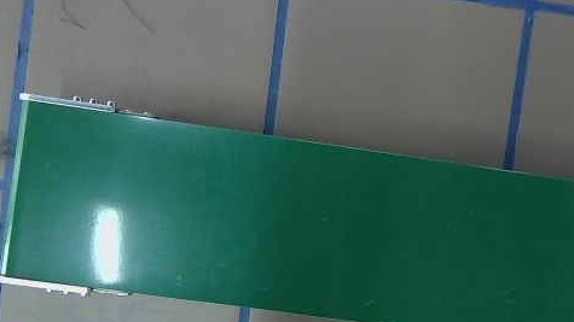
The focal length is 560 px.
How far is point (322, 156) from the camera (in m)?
0.473
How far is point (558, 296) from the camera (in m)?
0.482
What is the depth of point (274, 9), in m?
0.545
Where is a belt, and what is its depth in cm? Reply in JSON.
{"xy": [334, 230], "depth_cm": 47.5}
